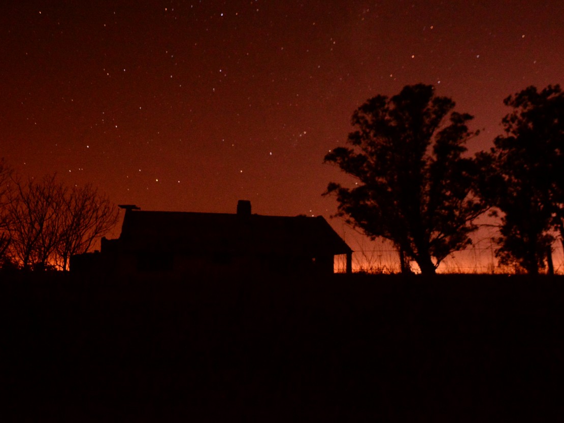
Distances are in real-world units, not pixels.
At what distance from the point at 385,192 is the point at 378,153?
102 inches

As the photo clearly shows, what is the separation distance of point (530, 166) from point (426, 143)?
5.70m

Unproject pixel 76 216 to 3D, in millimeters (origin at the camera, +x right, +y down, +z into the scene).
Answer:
(-10110, 226, 24167)

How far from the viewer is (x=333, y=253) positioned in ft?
97.7

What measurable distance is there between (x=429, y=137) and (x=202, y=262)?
49.3ft

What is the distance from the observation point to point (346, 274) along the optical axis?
872cm

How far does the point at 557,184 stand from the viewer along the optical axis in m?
24.5

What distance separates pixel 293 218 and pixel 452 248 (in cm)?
1055

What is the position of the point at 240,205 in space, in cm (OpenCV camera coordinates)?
(-269, -40, 3185)

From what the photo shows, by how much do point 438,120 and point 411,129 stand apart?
1780 mm

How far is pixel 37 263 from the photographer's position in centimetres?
1299

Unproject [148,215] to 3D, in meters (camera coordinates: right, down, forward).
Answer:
(-8.23, 0.22, 30.12)

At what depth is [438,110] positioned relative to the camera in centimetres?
2851

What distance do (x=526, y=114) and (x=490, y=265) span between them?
706 inches

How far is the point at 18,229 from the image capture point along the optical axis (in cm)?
2139

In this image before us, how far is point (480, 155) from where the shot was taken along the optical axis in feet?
88.4

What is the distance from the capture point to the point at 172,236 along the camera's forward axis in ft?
91.9

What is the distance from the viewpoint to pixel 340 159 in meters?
29.0
